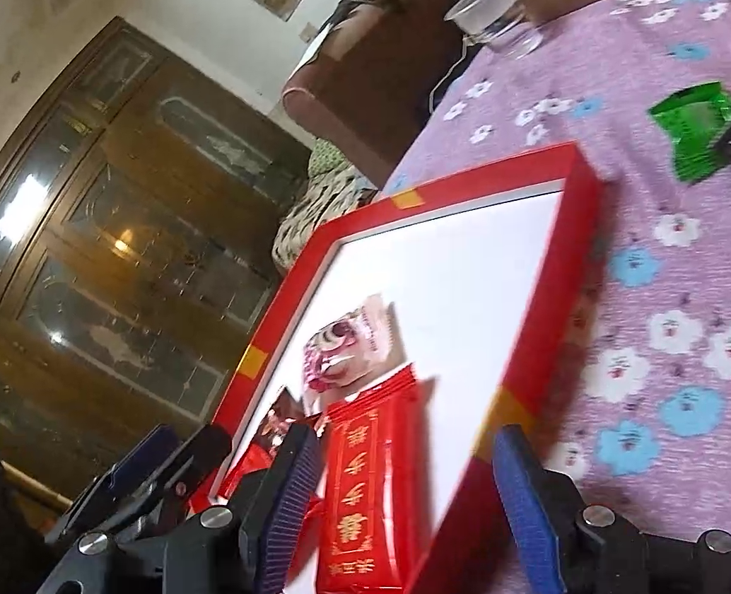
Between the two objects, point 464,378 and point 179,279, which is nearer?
point 464,378

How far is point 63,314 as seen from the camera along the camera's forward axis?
2531 millimetres

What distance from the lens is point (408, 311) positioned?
25.5 centimetres

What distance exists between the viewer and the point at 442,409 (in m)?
0.19

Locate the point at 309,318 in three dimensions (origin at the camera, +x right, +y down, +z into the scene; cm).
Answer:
(-4.7, 1.8, 36.5)

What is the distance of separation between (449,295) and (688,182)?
137mm

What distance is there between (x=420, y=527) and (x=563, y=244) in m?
0.13

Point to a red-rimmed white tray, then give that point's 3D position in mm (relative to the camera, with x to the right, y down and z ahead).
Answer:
(574, 231), at (88, -29, 168)

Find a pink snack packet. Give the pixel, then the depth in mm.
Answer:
(348, 348), 245 mm

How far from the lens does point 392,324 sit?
0.26 meters

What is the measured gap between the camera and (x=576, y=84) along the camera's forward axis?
253mm

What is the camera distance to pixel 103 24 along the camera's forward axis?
2559 millimetres

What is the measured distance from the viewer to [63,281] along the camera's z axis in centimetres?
254.1

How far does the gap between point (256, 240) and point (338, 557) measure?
3.21 m

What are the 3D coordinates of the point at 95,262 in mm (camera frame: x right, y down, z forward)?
(-1925, -266, 2653)

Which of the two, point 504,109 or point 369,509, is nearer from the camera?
point 369,509

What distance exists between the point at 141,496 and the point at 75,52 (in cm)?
383.3

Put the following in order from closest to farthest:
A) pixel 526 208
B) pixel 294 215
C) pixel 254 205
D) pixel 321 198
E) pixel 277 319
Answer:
1. pixel 526 208
2. pixel 277 319
3. pixel 321 198
4. pixel 294 215
5. pixel 254 205

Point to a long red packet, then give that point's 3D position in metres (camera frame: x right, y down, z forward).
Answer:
[369,507], at (0.000, 0.086, 0.165)

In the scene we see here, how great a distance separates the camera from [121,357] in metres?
2.73
